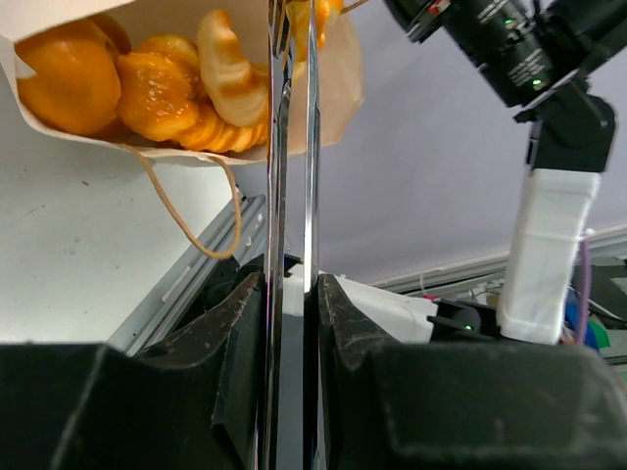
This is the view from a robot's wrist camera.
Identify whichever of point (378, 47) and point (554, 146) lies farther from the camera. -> Point (378, 47).
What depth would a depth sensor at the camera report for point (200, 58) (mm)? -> 289 millimetres.
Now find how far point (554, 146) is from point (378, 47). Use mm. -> 360 millimetres.
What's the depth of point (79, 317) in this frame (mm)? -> 410 millimetres.
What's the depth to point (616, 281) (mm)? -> 682 millimetres.
